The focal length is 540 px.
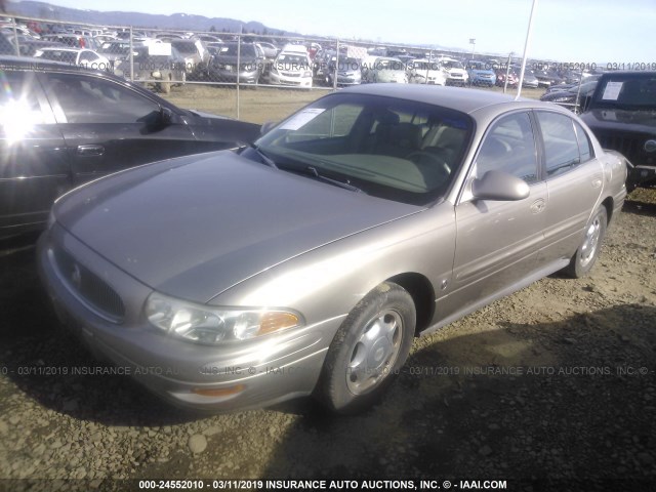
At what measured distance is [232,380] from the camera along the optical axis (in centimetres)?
221

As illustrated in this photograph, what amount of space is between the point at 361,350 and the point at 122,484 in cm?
123

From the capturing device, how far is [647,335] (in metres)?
3.94

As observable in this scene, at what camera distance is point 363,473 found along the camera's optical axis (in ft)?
8.00

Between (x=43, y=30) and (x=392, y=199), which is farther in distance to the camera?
(x=43, y=30)

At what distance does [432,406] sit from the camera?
116 inches

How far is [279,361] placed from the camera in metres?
2.29

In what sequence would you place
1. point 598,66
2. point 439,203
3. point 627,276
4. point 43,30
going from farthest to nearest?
point 43,30, point 598,66, point 627,276, point 439,203

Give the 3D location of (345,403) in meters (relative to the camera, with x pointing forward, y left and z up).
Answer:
(2.72, -0.09, -0.80)

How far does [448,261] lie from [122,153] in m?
3.25

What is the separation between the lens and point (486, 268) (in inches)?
132

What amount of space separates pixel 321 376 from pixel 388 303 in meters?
0.51

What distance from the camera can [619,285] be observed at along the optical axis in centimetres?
484

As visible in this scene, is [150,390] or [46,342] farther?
[46,342]

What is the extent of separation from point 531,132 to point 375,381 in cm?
213

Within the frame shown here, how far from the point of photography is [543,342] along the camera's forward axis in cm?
374

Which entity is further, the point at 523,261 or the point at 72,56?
the point at 72,56

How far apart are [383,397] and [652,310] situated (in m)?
2.71

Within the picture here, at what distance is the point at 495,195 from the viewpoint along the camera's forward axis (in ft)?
10.0

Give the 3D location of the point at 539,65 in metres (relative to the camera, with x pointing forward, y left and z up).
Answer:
(16.31, -6.42, 5.49)

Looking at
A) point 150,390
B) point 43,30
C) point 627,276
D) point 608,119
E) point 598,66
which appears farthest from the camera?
point 43,30

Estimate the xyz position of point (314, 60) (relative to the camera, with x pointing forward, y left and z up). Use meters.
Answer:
(26.05, 0.67, 8.96)

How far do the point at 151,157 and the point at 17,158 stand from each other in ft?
3.82
